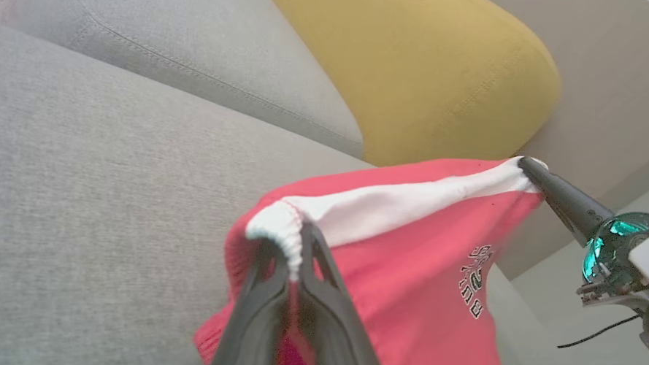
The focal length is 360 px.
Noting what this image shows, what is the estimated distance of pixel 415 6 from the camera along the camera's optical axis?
806 mm

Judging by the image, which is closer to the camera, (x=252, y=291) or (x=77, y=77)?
(x=252, y=291)

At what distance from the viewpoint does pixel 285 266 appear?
82 mm

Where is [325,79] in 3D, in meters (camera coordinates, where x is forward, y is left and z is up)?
(0.805, -0.002, 0.226)

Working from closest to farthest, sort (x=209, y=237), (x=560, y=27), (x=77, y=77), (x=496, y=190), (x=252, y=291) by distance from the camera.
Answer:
1. (x=252, y=291)
2. (x=209, y=237)
3. (x=77, y=77)
4. (x=496, y=190)
5. (x=560, y=27)

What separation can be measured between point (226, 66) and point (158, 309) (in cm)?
42.2

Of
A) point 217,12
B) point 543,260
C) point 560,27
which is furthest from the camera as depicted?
point 543,260

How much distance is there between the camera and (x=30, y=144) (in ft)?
0.501

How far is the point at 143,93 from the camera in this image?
0.258 meters

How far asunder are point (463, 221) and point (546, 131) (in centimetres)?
80.8

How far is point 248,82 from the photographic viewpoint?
516 mm

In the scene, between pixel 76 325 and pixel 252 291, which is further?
pixel 76 325

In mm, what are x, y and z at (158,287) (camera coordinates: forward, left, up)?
(145, 71, -45)

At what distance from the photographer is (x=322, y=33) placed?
985 mm

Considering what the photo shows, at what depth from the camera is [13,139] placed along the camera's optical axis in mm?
148

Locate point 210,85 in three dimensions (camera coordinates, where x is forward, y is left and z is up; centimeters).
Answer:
(47.2, 15.1, 13.0)

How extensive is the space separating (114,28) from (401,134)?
0.538 meters

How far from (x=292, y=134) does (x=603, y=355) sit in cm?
99.7

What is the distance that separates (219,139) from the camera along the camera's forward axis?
0.273 metres

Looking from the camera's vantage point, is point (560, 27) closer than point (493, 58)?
No

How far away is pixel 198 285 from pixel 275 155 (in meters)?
0.172

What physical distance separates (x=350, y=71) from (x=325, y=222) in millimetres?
823

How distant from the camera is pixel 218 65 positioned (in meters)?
0.483
